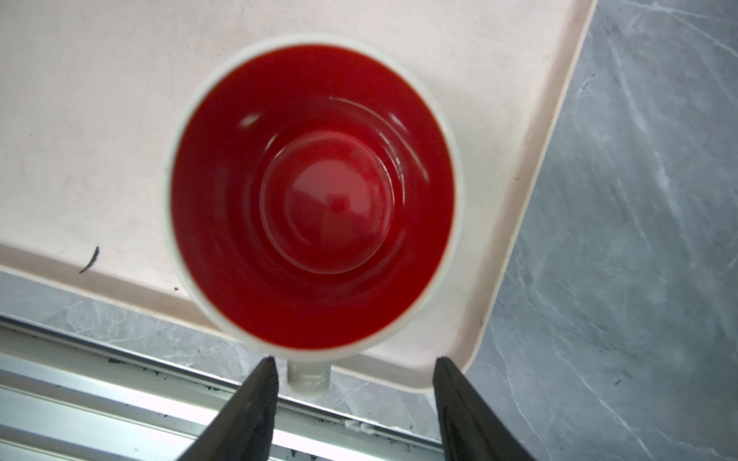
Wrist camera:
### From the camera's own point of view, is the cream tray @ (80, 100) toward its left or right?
left

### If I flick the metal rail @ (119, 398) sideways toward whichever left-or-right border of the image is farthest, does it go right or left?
right

